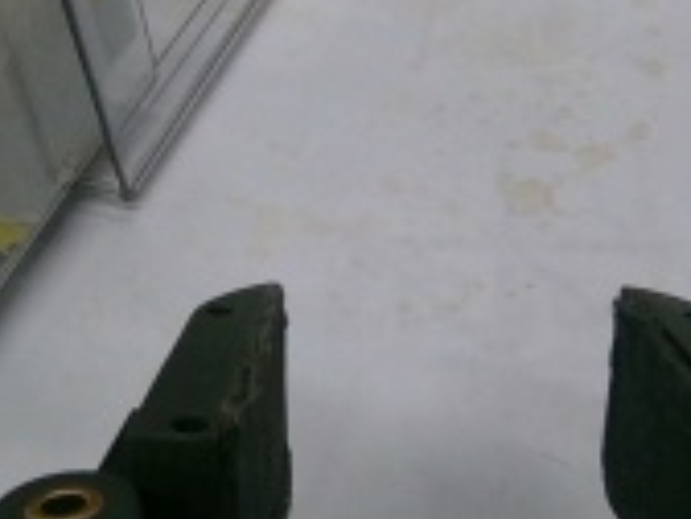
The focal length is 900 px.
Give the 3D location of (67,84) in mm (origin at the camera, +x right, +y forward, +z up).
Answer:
(-48, 161, 30)

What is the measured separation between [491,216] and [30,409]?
0.088 meters

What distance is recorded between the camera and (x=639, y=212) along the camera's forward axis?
16.9 cm

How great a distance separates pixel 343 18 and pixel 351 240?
71 mm

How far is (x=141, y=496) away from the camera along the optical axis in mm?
72

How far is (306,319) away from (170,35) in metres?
0.086

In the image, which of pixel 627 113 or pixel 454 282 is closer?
pixel 454 282

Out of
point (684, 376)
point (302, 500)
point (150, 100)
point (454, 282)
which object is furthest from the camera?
point (150, 100)

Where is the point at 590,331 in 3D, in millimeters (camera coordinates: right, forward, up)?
(42, 151, -12)

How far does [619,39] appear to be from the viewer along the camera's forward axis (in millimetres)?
204

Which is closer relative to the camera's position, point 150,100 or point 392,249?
point 392,249

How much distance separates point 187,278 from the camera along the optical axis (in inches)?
6.42

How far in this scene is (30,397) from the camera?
147 millimetres

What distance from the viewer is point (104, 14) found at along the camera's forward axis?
0.510 ft

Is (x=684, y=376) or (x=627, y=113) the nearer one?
(x=684, y=376)

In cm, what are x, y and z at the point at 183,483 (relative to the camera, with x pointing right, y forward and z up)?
(-1.3, 7.2, -1.8)

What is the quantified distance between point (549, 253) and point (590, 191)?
0.018 metres

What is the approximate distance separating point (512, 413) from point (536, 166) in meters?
0.058

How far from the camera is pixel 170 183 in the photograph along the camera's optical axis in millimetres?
179

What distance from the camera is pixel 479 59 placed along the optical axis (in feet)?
0.660

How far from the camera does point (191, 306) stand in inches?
6.23

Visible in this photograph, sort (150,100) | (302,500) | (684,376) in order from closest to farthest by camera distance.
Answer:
(684,376) → (302,500) → (150,100)
